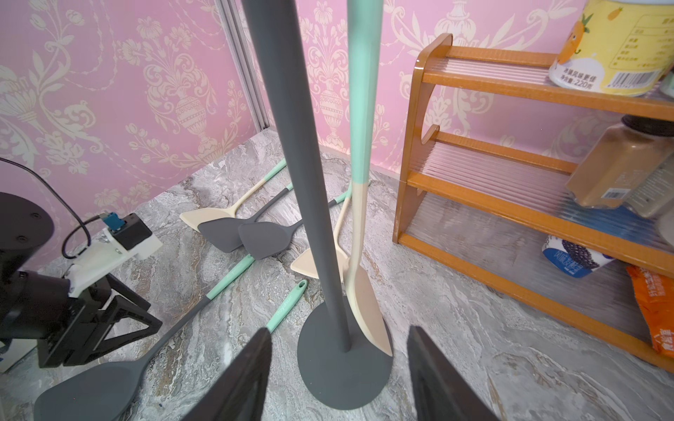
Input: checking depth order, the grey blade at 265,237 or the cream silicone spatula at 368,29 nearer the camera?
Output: the cream silicone spatula
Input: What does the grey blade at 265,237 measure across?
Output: 3.7 in
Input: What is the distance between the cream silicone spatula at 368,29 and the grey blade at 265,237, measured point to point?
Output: 16.8 in
